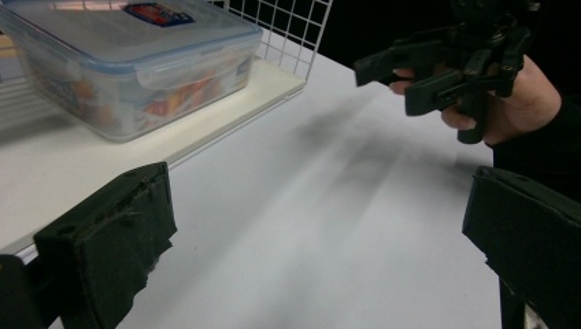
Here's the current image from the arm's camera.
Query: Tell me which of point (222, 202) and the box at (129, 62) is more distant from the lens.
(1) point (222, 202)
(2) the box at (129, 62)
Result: (1) point (222, 202)
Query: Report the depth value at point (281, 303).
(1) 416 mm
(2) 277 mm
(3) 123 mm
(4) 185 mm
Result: (4) 185 mm
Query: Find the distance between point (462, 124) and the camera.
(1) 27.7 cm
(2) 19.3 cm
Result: (1) 27.7 cm
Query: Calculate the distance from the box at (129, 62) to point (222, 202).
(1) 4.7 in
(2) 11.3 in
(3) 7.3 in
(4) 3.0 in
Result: (1) 4.7 in
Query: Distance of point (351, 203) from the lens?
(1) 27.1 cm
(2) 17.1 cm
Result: (1) 27.1 cm
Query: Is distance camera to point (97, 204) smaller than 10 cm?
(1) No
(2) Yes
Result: (2) Yes
